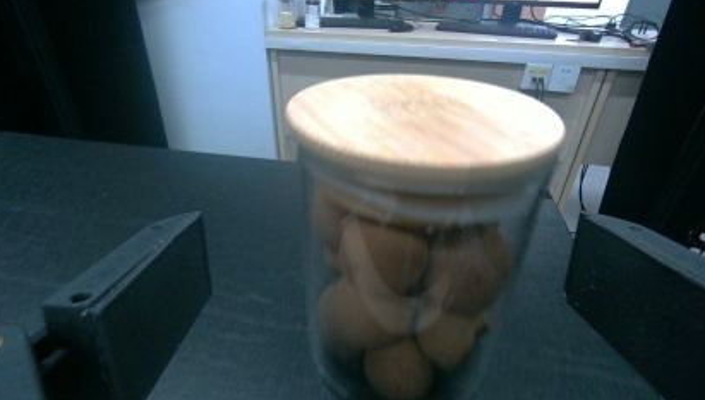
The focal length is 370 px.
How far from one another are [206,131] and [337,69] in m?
0.668

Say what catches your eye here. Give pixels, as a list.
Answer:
- round wooden lid (426, 122)
- clear glass jar (419, 277)

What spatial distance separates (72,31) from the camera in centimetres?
127.2

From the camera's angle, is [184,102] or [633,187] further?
[184,102]

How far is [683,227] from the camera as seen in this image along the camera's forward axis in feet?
3.715

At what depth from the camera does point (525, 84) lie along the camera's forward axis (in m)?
1.327

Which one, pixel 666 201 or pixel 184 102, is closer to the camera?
pixel 666 201

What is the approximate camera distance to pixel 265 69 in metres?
1.479

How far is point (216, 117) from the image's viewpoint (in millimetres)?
1632

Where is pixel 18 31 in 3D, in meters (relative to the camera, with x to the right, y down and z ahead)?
(-1.051, -0.529, 1.166)

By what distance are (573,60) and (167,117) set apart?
1.646 m

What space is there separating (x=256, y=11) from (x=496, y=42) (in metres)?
0.880

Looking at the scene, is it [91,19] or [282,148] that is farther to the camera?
[282,148]

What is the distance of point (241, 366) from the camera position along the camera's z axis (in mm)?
222

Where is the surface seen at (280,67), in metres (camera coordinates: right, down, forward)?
(-0.292, -0.536, 1.509)

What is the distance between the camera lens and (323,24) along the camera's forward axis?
1.480 meters

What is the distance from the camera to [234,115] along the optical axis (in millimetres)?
1613

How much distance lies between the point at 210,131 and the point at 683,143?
5.652ft
